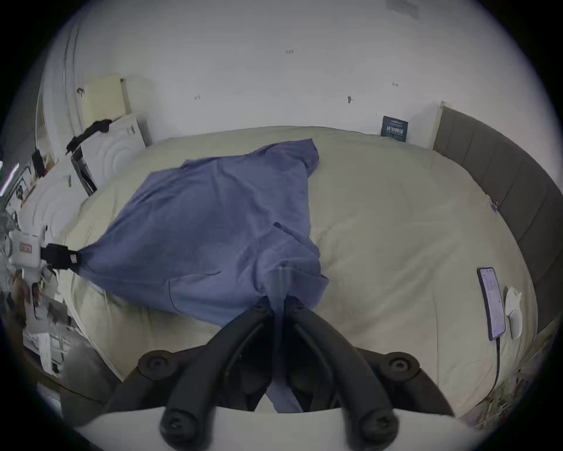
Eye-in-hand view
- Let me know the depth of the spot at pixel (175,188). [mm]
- roughly 384mm
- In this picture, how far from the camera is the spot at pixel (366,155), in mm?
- roughly 499mm
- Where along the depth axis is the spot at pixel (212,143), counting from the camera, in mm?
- roughly 695mm
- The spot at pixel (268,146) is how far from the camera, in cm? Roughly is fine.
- roughly 47cm
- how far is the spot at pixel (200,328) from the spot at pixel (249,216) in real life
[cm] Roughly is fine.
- roughly 20cm
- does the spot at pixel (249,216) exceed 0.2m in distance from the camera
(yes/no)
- yes
